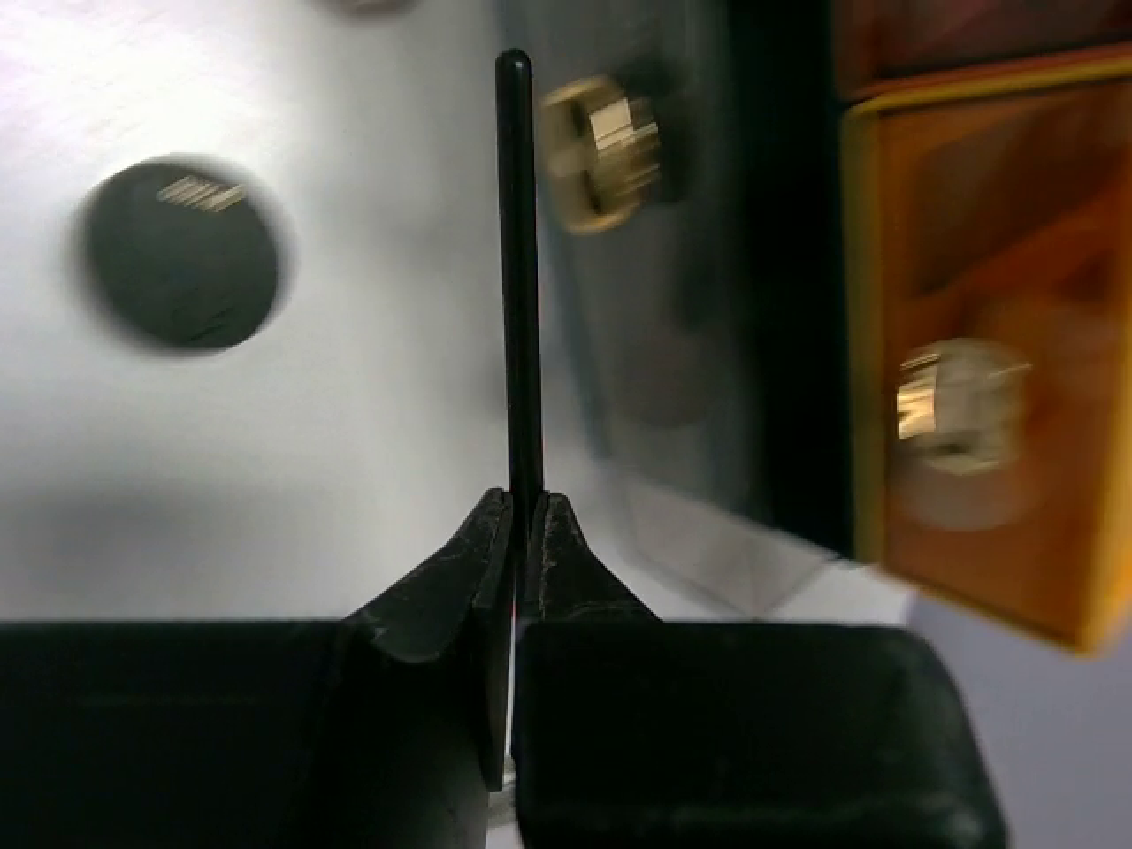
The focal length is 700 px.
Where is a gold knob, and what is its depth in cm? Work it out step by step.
Location: (598, 131)
Endpoints: (584, 79), (620, 223)
Size in pixels = sqrt((620 - 584)**2 + (223 - 79)**2) = 148 px
Actual size ~ 5.4 cm
Distance from the camera = focal length * actual size / size in pixels = 700 * 5.4 / 148 = 25.5 cm
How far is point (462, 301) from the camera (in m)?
0.32
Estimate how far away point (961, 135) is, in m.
0.17
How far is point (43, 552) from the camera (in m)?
0.24
